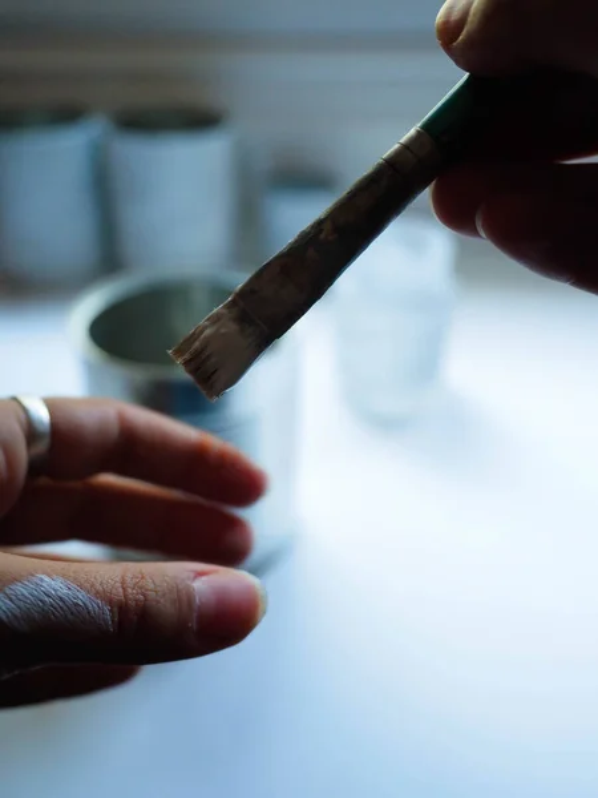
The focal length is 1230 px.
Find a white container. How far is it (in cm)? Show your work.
Position in the image: (395, 321)
Endpoints: (376, 422), (416, 214)
Apparent size = √((416 − 376)² + (422 − 214)²) = 212 px
Real size ≈ 9.2 cm
Depth = focal length × real size / apparent size = 1230 × 9.2 / 212 = 53.4 cm
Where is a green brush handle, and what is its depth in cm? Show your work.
Position in the image: (465, 112)
Endpoints: (433, 140), (510, 77)
Apparent size = √((510 − 433)² + (140 − 77)²) = 99 px
Real size ≈ 2.6 cm
Depth = focal length × real size / apparent size = 1230 × 2.6 / 99 = 32.3 cm
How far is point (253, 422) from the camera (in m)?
0.417
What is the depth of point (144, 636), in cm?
33.4
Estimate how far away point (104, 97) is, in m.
0.640
